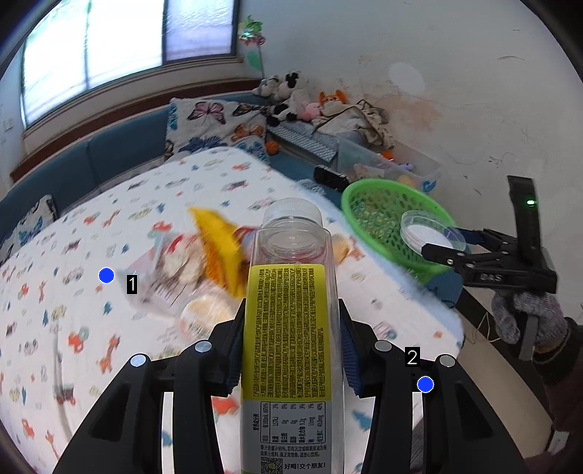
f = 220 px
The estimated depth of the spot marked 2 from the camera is 2.4 in.
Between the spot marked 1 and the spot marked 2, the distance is 14.9 in.
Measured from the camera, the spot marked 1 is 10.0 in away.
